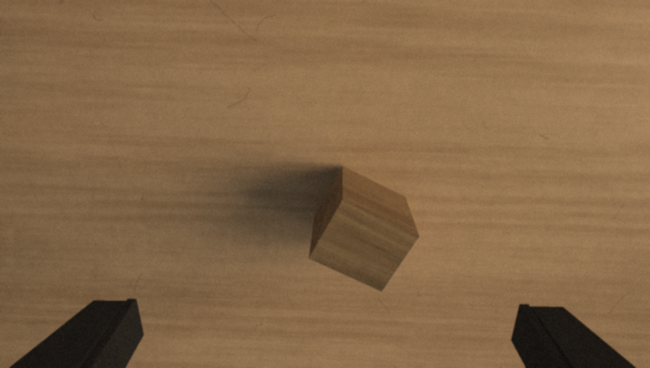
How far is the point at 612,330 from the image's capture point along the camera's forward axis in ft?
0.50

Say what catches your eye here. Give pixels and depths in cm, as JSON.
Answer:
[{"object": "block", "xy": [362, 229], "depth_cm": 11.1}]

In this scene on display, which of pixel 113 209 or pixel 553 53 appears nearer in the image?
pixel 553 53

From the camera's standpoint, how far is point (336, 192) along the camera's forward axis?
0.395 feet

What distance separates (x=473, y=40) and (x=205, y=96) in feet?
0.26

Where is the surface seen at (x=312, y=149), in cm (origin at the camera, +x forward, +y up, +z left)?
(13.0, 1.1, 0.4)

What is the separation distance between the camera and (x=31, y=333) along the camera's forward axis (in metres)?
0.16

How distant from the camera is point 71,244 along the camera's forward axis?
146 mm

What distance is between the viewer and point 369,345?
0.16 meters

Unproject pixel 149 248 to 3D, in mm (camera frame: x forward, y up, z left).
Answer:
(145, -22, 60)

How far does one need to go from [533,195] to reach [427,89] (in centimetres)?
4.9

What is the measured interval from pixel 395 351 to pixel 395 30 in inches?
4.45

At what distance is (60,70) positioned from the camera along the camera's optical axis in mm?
124

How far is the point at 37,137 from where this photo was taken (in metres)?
0.13

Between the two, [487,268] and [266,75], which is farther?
[487,268]

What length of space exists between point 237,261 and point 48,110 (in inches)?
2.93

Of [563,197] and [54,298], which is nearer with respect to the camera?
[563,197]

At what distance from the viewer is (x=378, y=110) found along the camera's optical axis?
0.12 metres
